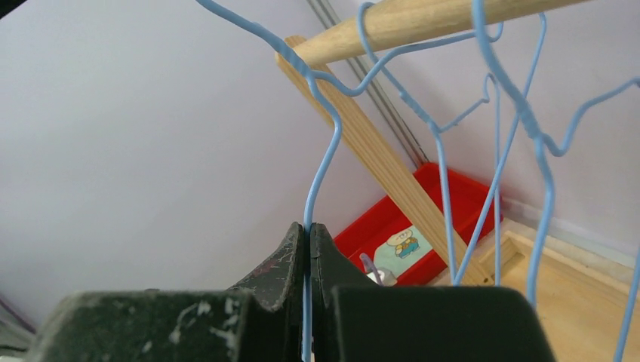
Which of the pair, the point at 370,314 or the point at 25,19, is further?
the point at 25,19

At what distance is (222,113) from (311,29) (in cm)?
30.3

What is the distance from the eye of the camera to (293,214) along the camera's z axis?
90.4 centimetres

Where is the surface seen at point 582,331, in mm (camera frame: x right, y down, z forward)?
(397, 224, 488)

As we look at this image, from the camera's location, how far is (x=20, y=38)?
64.1cm

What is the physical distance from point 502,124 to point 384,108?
0.345 metres

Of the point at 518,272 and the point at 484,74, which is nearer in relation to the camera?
the point at 484,74

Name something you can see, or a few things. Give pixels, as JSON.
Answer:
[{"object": "blue wire hanger", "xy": [321, 173]}]

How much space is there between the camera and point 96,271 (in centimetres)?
78.3

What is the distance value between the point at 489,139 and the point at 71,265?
3.218ft

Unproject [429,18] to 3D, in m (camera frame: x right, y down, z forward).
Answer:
(0.054, -0.081, 0.160)

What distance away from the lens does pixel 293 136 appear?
85.1cm

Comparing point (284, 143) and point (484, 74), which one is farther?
point (284, 143)

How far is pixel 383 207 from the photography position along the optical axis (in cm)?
94.7

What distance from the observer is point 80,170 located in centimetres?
72.4

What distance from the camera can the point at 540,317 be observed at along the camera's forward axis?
0.536 metres

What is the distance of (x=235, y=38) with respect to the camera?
754 millimetres

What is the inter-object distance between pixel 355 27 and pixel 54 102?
2.448 feet
